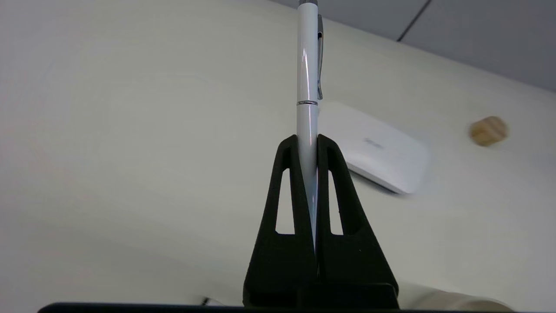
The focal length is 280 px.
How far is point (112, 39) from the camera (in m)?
0.35
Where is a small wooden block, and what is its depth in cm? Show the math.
Pixel: (488, 130)
Edge pixels: (483, 119), (493, 143)
Apparent span = sqrt((493 - 483)^2 + (143 - 119)^2) = 26 px
Actual span: about 3.3 cm
Depth = focal length * actual span / apparent span = 280 * 3.3 / 26 = 35.5 cm
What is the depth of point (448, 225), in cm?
32.3
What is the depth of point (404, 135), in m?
0.34
